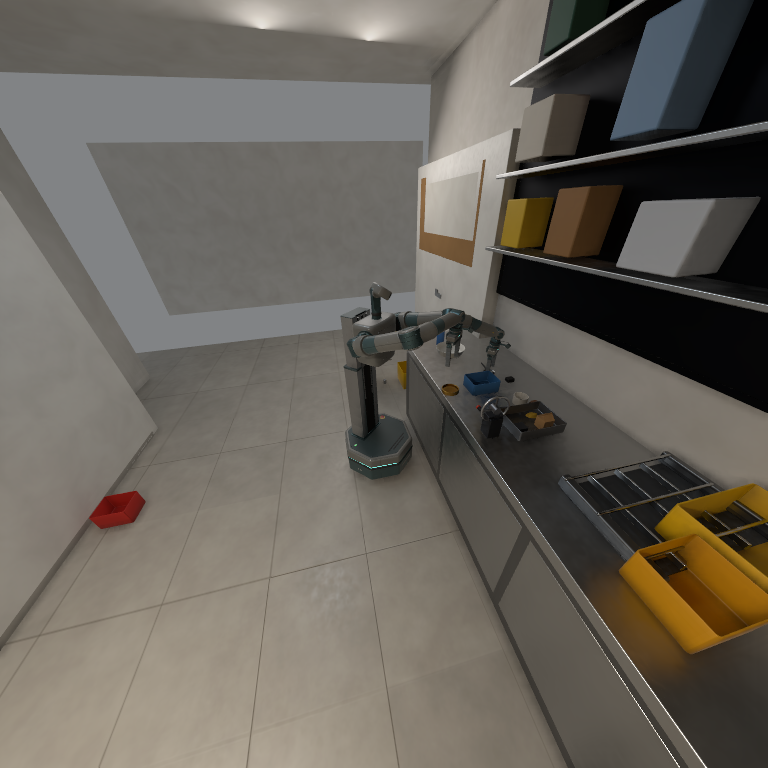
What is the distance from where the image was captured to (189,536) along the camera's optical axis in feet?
6.202

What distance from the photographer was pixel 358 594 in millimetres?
1567

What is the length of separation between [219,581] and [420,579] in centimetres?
122.8

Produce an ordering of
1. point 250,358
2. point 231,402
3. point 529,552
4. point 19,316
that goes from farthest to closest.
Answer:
point 250,358
point 231,402
point 19,316
point 529,552

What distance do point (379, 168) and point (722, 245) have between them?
20.731 feet

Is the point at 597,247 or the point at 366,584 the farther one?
the point at 366,584

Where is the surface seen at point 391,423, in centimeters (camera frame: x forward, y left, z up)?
(241.1, -6.7, -35.4)

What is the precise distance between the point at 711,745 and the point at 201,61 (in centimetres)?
458.6

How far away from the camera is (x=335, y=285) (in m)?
6.627

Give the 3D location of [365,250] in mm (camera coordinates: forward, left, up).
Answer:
(6358, 437, 3152)

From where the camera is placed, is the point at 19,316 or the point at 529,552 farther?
the point at 19,316

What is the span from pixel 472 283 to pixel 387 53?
213.3 cm

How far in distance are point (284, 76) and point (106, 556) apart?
4.357 metres

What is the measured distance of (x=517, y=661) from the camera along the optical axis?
1.313 metres

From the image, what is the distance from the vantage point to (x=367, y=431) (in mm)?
2266

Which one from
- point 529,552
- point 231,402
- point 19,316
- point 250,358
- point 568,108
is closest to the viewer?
point 529,552

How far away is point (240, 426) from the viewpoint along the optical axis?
9.358 ft

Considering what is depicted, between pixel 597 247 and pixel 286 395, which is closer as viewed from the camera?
pixel 597 247

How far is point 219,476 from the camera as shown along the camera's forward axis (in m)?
2.316

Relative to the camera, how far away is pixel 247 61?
2364 mm

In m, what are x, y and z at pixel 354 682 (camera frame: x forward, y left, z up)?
(1.276, 0.140, -1.414)

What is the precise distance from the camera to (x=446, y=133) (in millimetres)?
2674

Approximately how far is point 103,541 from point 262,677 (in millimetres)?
1527
